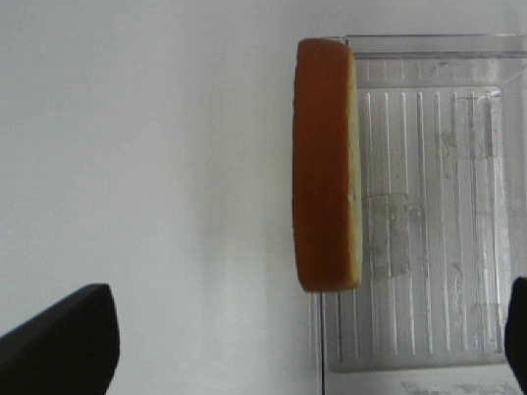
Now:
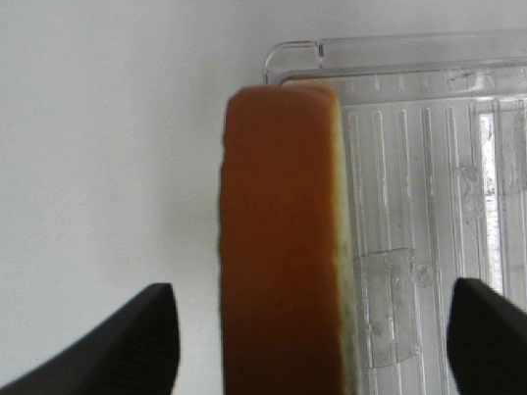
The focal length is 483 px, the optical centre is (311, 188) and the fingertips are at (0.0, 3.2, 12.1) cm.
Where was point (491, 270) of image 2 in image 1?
[463, 213]
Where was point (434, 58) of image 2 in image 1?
[424, 49]
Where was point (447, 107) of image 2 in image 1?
[435, 93]
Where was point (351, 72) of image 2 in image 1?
[366, 55]
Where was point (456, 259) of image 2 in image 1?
[438, 203]
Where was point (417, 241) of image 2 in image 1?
[410, 189]
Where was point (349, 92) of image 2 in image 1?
[365, 76]
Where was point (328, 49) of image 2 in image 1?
[352, 39]
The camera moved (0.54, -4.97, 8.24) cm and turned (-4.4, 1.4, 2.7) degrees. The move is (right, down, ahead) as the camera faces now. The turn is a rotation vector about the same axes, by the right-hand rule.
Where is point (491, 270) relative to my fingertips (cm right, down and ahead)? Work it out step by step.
Same point in image 1: (463, 213)
Lens distortion: small
With the camera's turn undone = (463, 213) rotated by (4.4, -1.4, -2.7) degrees = (450, 169)
Parallax in y = 169 - 270 = -101 px
Pixels from centre = 169 - 188 = -19 px
Depth = (focal length * move down - pixels from centre * move ahead) / parallax = (483 * (-4.97) - (-19) * 8.24) / (-101) = (-2400.51 - (-156.56)) / (-101) = -2243.95 / (-101) = 22.2 cm
Right of the camera = (x - centre x) * depth / focal length = (491 - 311) * 22.2 / 483 = 8.3 cm
Down from the camera = (y - centre y) * depth / focal length = (270 - 188) * 22.2 / 483 = 3.8 cm
Offset = (right, down, depth) - fingertips = (8.3, 3.8, 22.2) - (0.0, 3.2, 12.1) = (8.3, 0.6, 10.1) cm
Between the fingers? no
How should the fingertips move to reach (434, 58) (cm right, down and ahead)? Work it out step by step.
Same point in image 1: (424, 49)
Lens distortion: small
With the camera's turn undone = (424, 49) rotated by (4.4, -1.4, -2.7) degrees = (407, 4)
Parallax in y = 4 - 58 = -54 px
Pixels from centre = 4 - 188 = -184 px
Depth = (focal length * move down - pixels from centre * move ahead) / parallax = (483 * (-4.97) - (-184) * 8.24) / (-54) = (-2400.51 - (-1516.16)) / (-54) = -884.35 / (-54) = 16.4 cm
Right of the camera = (x - centre x) * depth / focal length = (434 - 311) * 16.4 / 483 = 4.2 cm
Down from the camera = (y - centre y) * depth / focal length = (58 - 188) * 16.4 / 483 = -4.4 cm
Offset = (right, down, depth) - fingertips = (4.2, -4.4, 16.4) - (0.0, 3.2, 12.1) = (4.2, -7.6, 4.3) cm
Between the fingers? no
